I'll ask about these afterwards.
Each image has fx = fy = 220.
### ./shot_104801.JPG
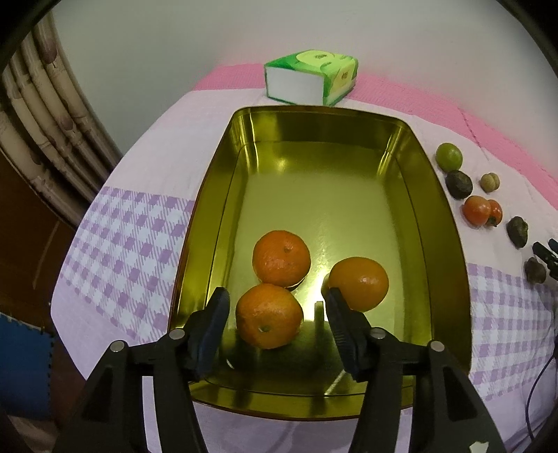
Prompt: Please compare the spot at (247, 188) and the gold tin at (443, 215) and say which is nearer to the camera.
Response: the gold tin at (443, 215)

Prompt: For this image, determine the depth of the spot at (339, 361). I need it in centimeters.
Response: 12.4 cm

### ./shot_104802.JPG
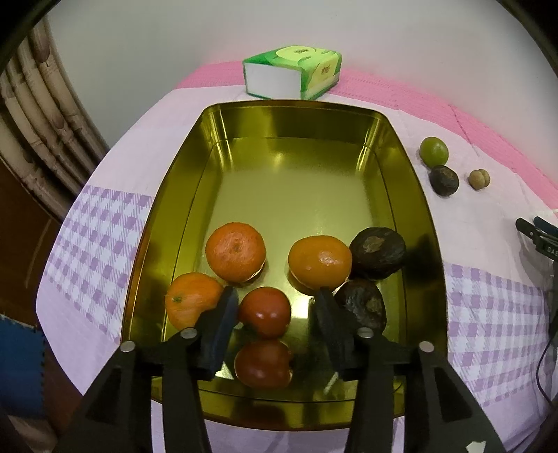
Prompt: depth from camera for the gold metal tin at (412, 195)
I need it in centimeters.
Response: 13.2 cm

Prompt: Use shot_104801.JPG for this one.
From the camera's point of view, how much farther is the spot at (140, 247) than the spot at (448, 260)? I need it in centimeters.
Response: 5.7 cm

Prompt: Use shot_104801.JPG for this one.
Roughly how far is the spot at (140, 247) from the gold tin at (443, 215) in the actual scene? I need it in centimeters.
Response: 25.9 cm

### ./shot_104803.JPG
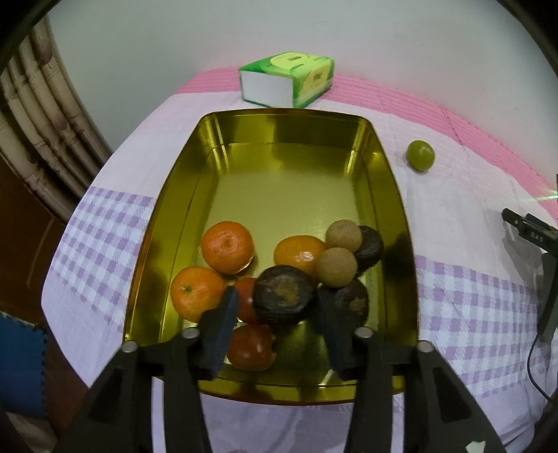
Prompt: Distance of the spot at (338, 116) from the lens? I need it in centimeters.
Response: 18.7 cm

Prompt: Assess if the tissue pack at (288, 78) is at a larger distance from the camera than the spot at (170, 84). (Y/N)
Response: N

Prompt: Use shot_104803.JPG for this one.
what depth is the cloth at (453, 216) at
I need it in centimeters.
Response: 18.3 cm

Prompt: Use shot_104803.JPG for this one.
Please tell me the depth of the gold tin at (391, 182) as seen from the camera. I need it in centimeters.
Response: 14.6 cm

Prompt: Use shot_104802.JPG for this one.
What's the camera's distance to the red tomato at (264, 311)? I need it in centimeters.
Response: 11.2 cm

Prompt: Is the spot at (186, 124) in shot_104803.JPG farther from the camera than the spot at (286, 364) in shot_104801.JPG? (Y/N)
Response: Y

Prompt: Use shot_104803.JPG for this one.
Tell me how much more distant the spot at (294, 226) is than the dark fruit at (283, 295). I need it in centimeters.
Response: 6.8 cm

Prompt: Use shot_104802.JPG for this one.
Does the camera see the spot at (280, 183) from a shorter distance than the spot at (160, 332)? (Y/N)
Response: N

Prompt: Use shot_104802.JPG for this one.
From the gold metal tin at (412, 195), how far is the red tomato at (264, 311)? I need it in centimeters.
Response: 12.7 cm

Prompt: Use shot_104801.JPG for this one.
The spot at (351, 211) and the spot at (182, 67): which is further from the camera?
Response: the spot at (182, 67)

